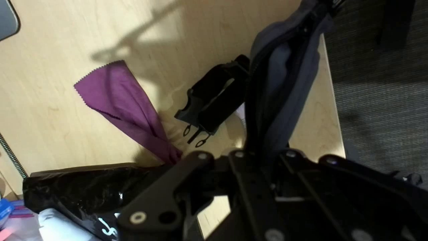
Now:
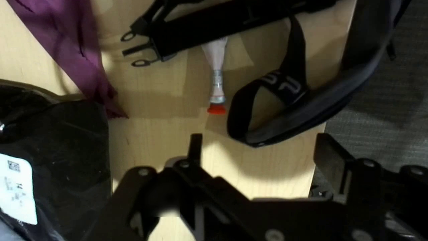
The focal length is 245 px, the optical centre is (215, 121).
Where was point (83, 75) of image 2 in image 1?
[159, 148]
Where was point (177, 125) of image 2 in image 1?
hidden
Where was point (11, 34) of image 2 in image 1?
[111, 135]
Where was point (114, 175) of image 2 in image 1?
hidden
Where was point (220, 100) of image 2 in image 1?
hidden
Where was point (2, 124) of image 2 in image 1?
[121, 194]
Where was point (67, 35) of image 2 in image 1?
[143, 126]
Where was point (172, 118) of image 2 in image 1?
hidden
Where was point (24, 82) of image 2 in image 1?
[124, 162]
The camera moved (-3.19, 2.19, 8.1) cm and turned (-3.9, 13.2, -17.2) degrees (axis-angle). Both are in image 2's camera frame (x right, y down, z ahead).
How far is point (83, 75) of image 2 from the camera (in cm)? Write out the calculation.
In image 1: (159, 148)
Lens distortion: small
Corrected for the turn = (159, 148) rotated by (3.9, -13.2, 17.2) degrees = (93, 105)
Shift in y = 105 - 75 = 30 px
Pixels from centre = 105 - 121 = -16 px
Depth = (focal length * move down - pixels from centre * move ahead) / shift = (245 * 2.19 - (-16) * 8.1) / 30 = (536.55 - (-129.6)) / 30 = 666.15 / 30 = 22.2 cm
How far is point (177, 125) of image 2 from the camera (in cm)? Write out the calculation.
In image 1: hidden, so can't triangulate
Depth: about 25.1 cm
